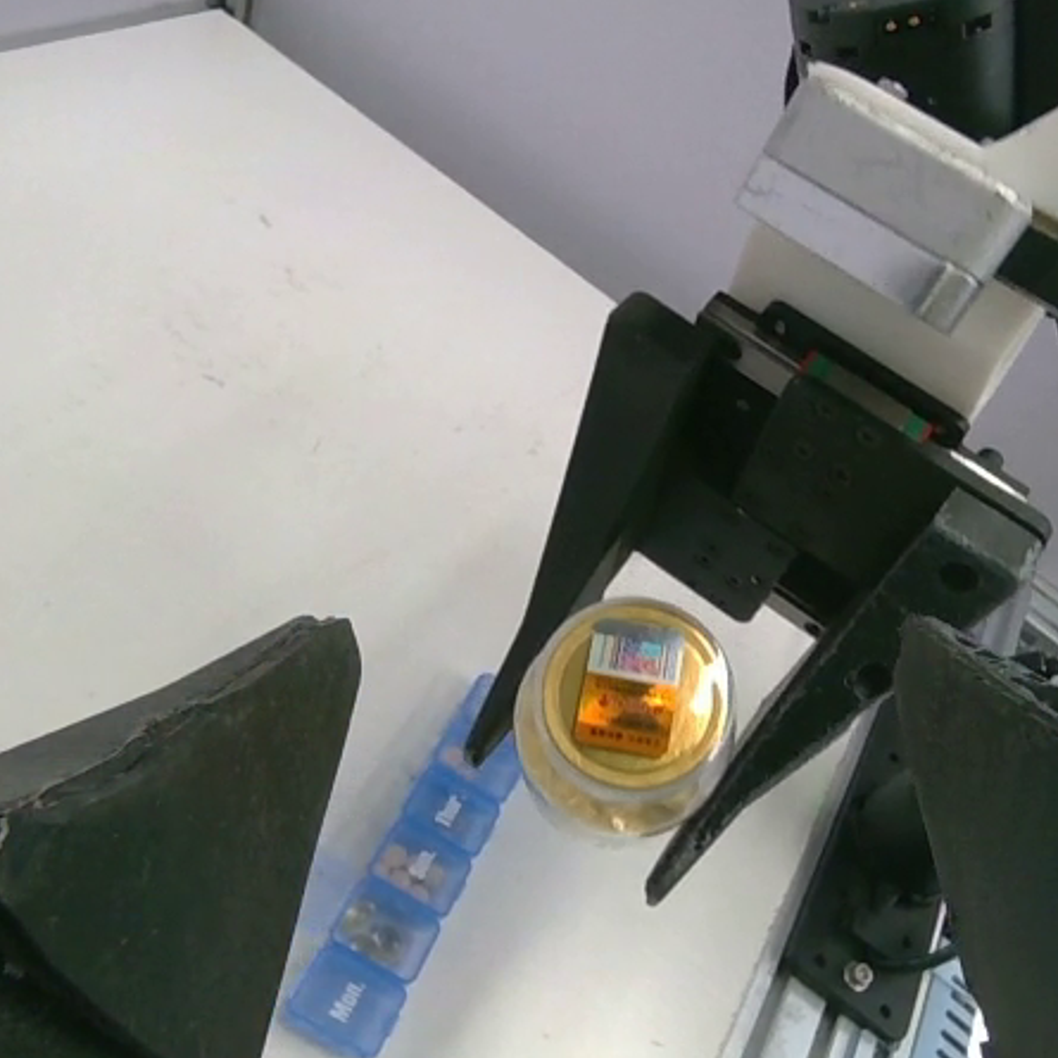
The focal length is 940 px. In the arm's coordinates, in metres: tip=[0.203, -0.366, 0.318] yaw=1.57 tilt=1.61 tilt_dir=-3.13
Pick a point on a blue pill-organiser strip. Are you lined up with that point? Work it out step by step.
Blue pill-organiser strip: pixel (345, 1002)
Going straight down, the gripper lands at: (317, 1032)
Error right in the image ≈ 0.008 m
Error up in the image ≈ 0.011 m
Image right, in the arm's axes = (cos(yaw), sin(yaw)) = (cos(1.57), sin(1.57)) = (0.001, 1.000)
Image up, in the arm's axes = (-sin(yaw), cos(yaw)) = (-1.000, 0.001)
Move = error right × image right + error up × image up = 0.008 × (0.001, 1.000) + 0.011 × (-1.000, 0.001) = (-0.011, 0.008) m
New position = tip + move = (0.203, -0.366) + (-0.011, 0.008) = (0.192, -0.358) m
Distance to move = √((-0.011)² + 0.008²) = 0.014 m
Lined up (within 0.02 m)? 0.014 < 0.02, so yes
